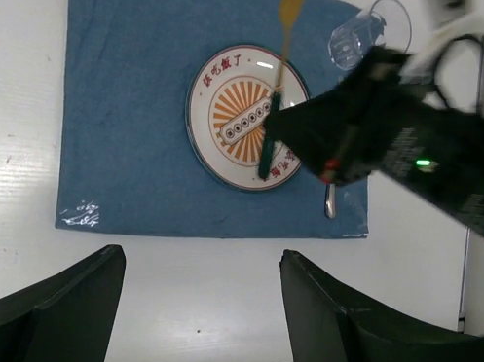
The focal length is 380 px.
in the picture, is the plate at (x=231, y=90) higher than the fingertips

yes

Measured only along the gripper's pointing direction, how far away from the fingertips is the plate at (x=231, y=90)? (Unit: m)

0.373 metres

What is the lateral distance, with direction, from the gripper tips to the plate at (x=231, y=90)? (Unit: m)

right 0.024 metres

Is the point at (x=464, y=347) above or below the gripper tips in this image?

below

